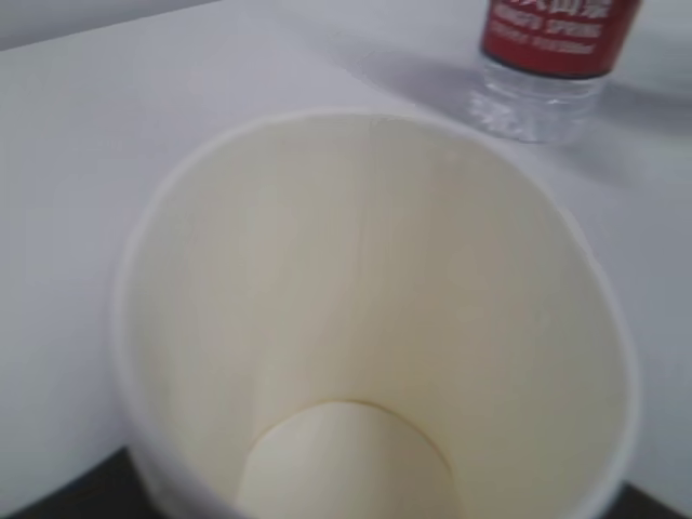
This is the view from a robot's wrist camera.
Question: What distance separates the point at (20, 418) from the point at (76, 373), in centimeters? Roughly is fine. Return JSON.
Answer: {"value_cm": 2}

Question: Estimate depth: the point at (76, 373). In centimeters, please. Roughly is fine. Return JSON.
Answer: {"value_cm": 17}

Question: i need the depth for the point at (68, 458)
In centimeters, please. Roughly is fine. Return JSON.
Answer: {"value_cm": 15}

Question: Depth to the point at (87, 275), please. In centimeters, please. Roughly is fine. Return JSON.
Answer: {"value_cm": 20}

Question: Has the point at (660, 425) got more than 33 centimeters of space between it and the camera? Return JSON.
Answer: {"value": false}

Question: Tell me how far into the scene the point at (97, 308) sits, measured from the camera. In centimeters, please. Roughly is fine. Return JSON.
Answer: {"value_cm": 19}

